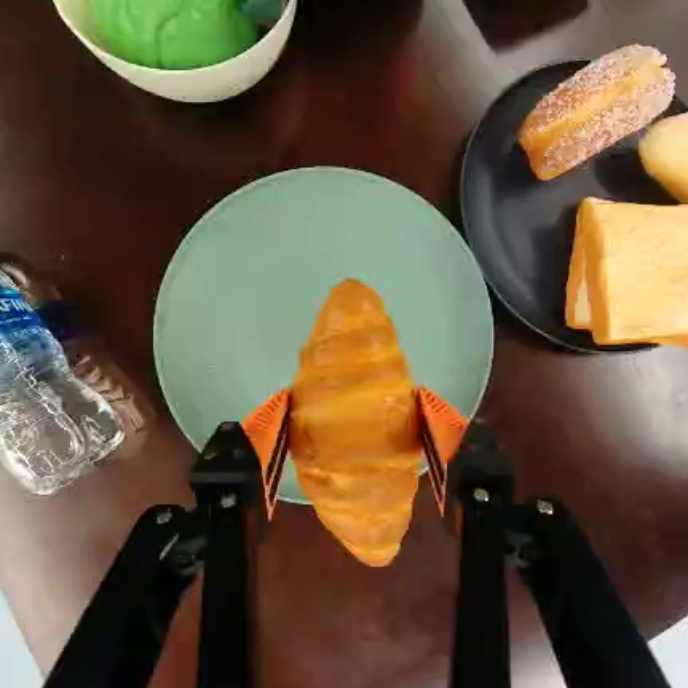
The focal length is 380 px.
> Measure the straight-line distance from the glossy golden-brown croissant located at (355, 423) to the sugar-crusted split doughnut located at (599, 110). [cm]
29.2 centimetres or so.
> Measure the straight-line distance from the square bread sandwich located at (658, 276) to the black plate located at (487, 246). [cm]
12.7 centimetres or so.
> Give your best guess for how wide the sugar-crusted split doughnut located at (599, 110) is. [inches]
It's about 2.3 inches across.
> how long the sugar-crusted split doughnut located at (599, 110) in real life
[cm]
12.2 centimetres or so.
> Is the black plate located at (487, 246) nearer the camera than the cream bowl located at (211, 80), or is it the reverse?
The cream bowl, I think.
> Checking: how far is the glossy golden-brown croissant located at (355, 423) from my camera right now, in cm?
Its depth is about 16.6 centimetres.
